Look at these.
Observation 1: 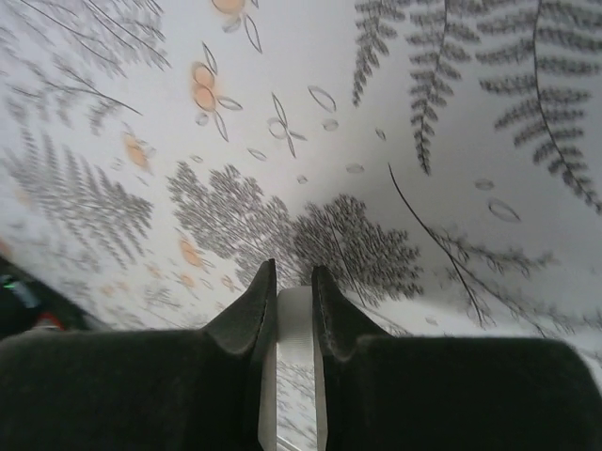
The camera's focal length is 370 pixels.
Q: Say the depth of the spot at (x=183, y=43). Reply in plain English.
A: In this image, the depth of the spot at (x=183, y=43) is roughly 12.4 cm.
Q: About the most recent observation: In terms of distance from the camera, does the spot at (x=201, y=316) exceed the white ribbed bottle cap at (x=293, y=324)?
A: Yes
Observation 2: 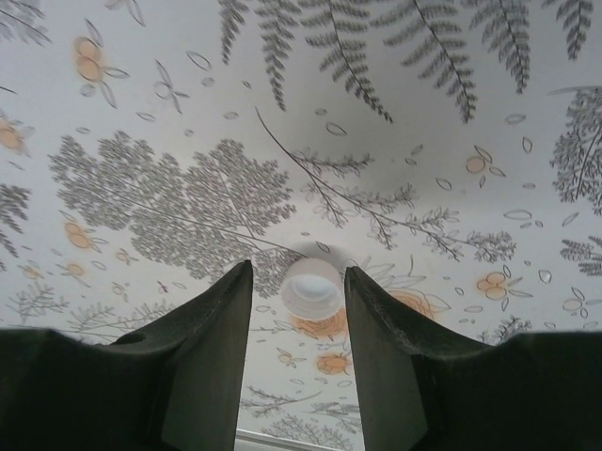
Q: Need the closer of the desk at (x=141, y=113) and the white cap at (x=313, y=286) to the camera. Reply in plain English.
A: Between the desk at (x=141, y=113) and the white cap at (x=313, y=286), the one that comes first in depth is the desk.
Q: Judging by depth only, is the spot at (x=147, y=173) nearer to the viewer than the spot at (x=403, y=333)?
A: No
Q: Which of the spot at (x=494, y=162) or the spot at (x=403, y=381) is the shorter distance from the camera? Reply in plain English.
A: From the camera's viewpoint, the closer of the spot at (x=494, y=162) and the spot at (x=403, y=381) is the spot at (x=403, y=381).
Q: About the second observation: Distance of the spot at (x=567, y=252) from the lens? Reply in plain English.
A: In camera coordinates, the spot at (x=567, y=252) has a depth of 16.6 cm.
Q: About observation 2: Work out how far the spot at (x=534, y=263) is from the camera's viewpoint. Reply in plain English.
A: Relative to the camera, the spot at (x=534, y=263) sits at a depth of 17.1 cm.
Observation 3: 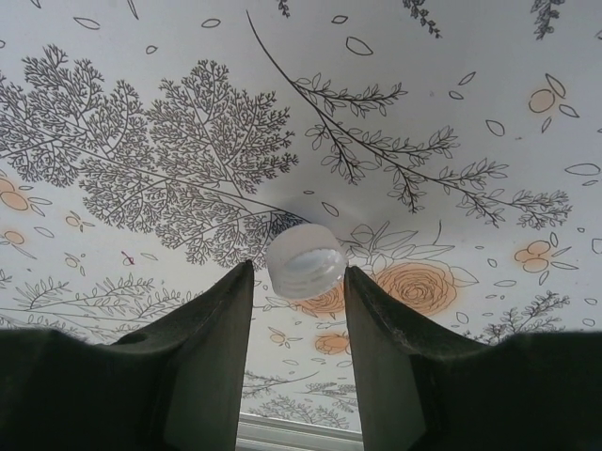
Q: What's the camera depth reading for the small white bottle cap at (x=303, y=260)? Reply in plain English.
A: The depth of the small white bottle cap at (x=303, y=260) is 14.0 cm.
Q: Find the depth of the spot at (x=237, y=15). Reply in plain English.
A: Seen from the camera, the spot at (x=237, y=15) lies at a depth of 10.6 cm.
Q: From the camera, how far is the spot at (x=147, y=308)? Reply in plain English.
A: The spot at (x=147, y=308) has a depth from the camera of 19.5 cm.
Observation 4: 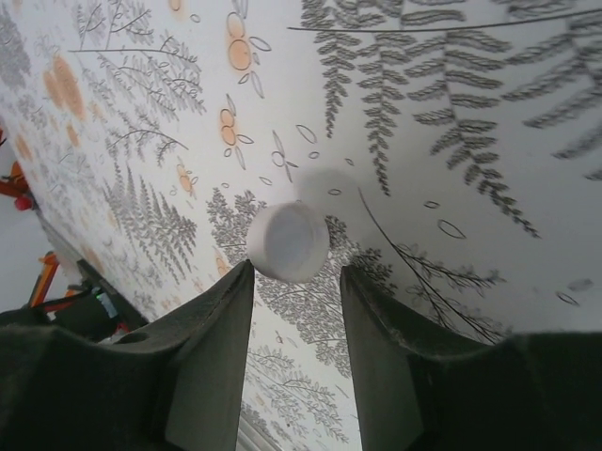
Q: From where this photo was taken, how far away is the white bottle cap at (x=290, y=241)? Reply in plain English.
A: The white bottle cap at (x=290, y=241) sits 13.9 cm from the camera.
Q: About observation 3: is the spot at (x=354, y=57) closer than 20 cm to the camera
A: Yes
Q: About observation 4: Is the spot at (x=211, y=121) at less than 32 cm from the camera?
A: Yes
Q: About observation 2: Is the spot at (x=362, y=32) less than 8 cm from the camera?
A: No
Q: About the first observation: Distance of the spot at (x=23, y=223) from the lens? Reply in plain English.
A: The range from the camera to the spot at (x=23, y=223) is 31.8 cm.
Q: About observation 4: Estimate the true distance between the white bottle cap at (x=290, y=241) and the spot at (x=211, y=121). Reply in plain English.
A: The actual distance between the white bottle cap at (x=290, y=241) and the spot at (x=211, y=121) is close to 7.3 cm.
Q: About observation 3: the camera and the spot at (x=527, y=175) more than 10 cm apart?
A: Yes
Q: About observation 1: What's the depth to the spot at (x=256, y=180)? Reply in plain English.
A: The depth of the spot at (x=256, y=180) is 14.2 cm.
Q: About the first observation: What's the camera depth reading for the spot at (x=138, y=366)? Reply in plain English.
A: Seen from the camera, the spot at (x=138, y=366) lies at a depth of 3.3 cm.
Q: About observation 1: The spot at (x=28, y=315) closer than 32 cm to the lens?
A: No
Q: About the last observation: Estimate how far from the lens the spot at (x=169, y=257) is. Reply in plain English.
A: The range from the camera to the spot at (x=169, y=257) is 28.6 cm.
